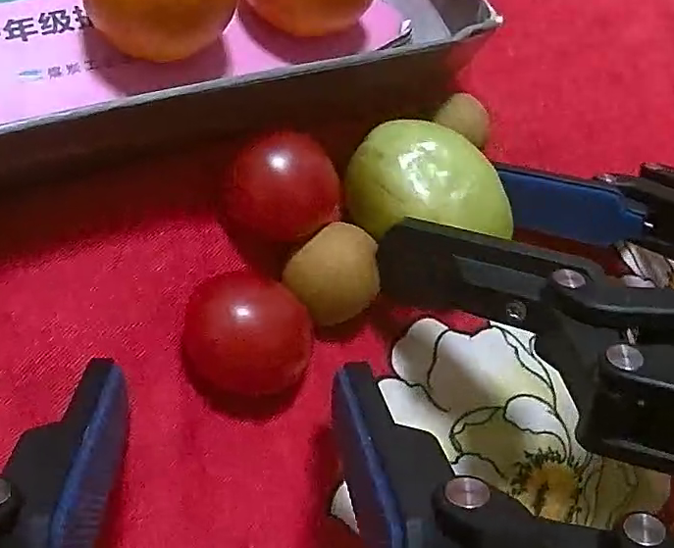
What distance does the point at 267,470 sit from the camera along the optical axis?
13.5 cm

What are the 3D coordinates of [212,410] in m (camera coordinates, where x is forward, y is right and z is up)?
(0.135, -0.028, -0.032)

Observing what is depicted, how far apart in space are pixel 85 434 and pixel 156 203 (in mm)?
70

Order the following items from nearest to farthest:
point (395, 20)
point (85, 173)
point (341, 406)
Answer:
point (341, 406), point (85, 173), point (395, 20)

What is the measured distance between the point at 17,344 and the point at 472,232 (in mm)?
108

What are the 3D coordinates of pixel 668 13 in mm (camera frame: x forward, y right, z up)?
(297, 204, 146)

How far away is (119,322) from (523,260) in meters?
0.092

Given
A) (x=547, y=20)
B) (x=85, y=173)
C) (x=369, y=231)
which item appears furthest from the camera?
(x=547, y=20)

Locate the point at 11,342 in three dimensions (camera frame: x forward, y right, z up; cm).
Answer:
(12.0, -7.2, -1.7)

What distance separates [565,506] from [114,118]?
0.165m

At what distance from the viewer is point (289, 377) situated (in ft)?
0.452

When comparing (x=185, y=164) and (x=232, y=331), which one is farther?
(x=185, y=164)

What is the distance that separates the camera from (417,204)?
0.152m

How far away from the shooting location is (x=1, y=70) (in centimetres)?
13.3

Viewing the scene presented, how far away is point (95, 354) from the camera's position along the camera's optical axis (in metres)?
0.128

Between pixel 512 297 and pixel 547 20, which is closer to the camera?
pixel 512 297

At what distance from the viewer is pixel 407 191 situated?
0.153 metres

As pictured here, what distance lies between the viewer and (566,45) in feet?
0.768

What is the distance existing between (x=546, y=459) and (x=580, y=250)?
7.0cm

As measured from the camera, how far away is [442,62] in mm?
171

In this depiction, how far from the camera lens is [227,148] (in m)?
0.155

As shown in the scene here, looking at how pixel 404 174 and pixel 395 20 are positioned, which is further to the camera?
pixel 395 20

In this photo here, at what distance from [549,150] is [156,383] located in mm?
154
